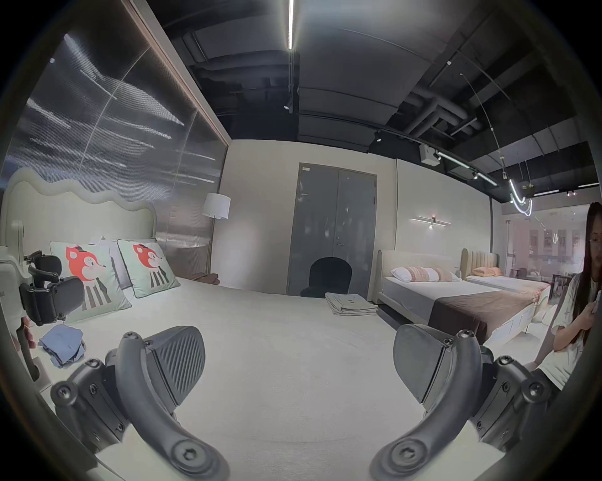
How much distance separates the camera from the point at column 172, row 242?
Roughly 1.766 m from the viewpoint.
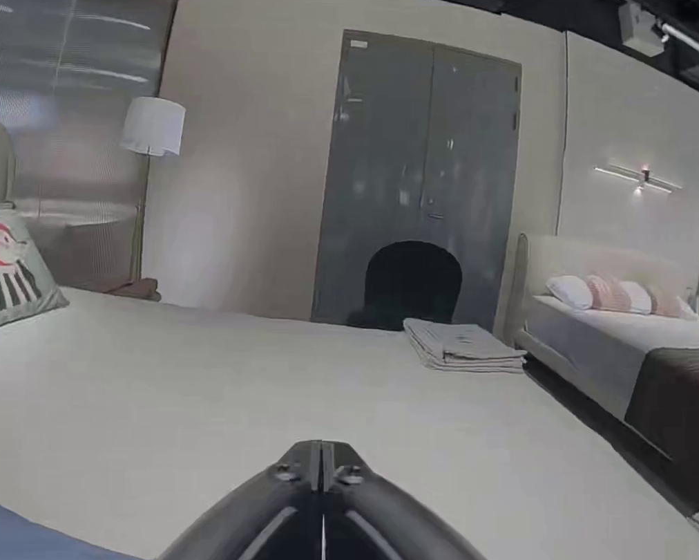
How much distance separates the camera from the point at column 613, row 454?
Roughly 0.602 m from the viewpoint.
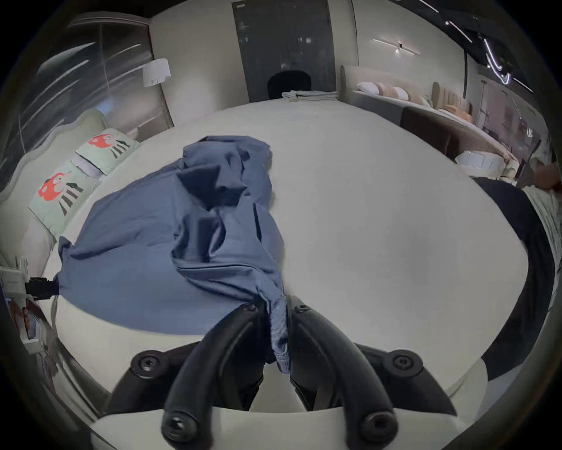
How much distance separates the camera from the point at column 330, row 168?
Roughly 0.231 m from the viewpoint.
